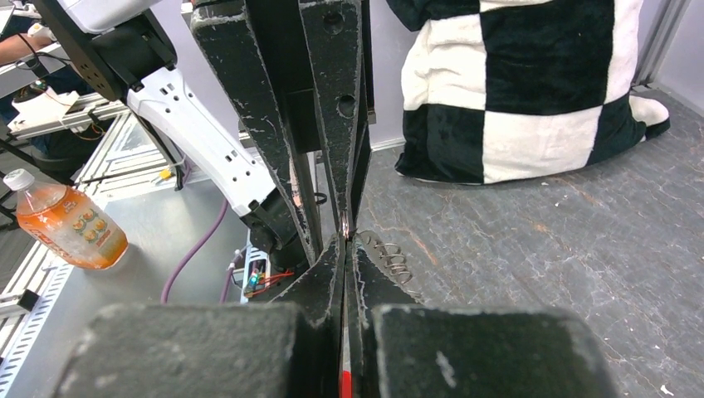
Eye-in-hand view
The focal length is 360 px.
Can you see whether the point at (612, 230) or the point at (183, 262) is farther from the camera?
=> the point at (183, 262)
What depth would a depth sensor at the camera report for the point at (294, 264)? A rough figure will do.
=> ~21 in
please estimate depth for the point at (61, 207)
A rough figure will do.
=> ~21 in
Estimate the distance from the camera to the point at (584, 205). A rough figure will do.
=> ~22 in
